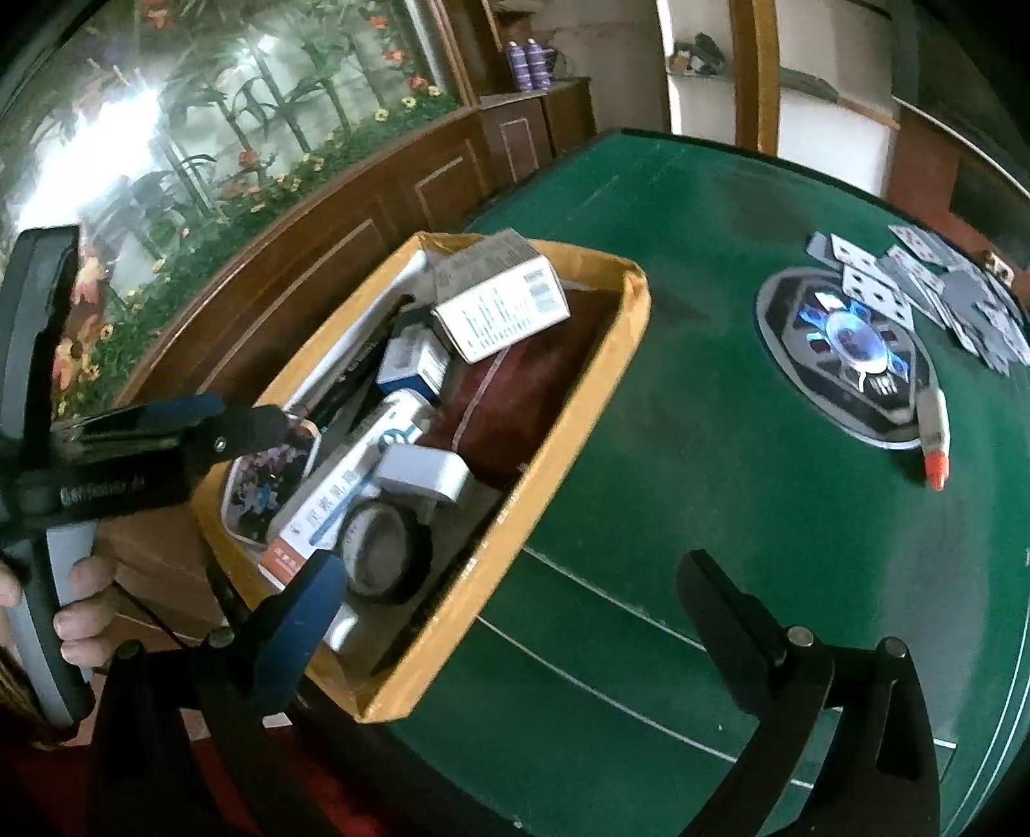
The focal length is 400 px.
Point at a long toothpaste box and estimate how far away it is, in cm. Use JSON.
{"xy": [342, 490], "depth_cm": 23.2}
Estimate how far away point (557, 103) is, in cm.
105.6
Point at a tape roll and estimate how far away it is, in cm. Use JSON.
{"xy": [380, 548], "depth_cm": 21.0}
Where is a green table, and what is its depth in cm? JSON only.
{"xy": [709, 451], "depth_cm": 22.2}
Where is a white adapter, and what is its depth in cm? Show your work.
Location: (425, 477)
Edge pixels: (418, 495), (427, 447)
Size in the image = √((427 − 418)² + (495 − 447)²) = 49 px
Physical size ≈ 2.6 cm
Distance from the camera = focal length × physical size / size in the image = 400 × 2.6 / 49 = 21.2 cm
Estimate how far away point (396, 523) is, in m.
0.214
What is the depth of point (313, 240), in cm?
78.9
